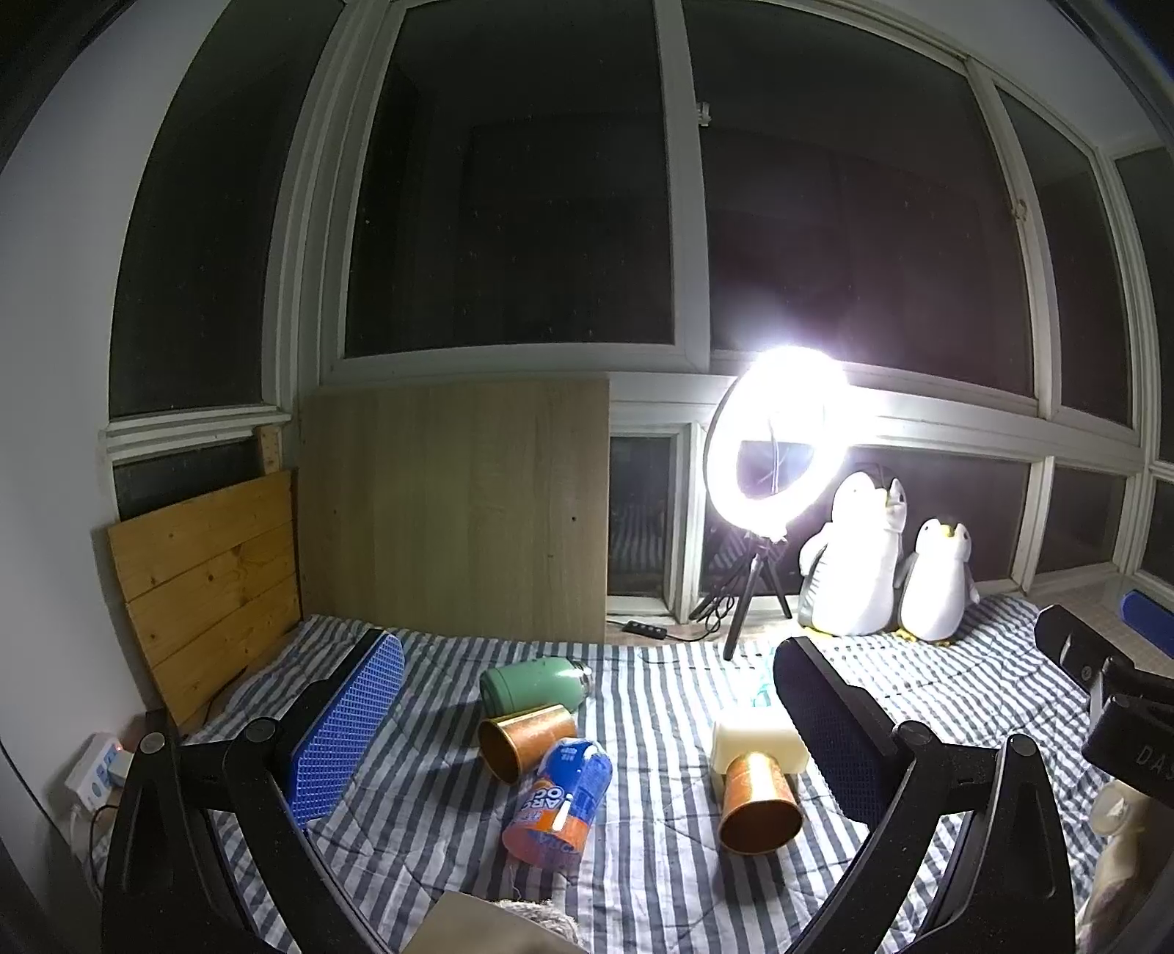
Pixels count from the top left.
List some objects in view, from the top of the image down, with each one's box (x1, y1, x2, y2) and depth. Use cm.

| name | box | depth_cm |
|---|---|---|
| ring light | [704, 346, 849, 542] | 65.3 |
| wooden board | [298, 379, 609, 641] | 68.3 |
| penguin plush toy | [798, 471, 906, 636] | 65.9 |
| penguin plush toy | [898, 519, 979, 642] | 57.5 |
| green bottle | [480, 657, 593, 718] | 48.4 |
| copper cup | [478, 704, 577, 784] | 37.1 |
| white plastic container | [710, 704, 810, 801] | 37.9 |
| copper cup | [718, 752, 803, 855] | 31.4 |

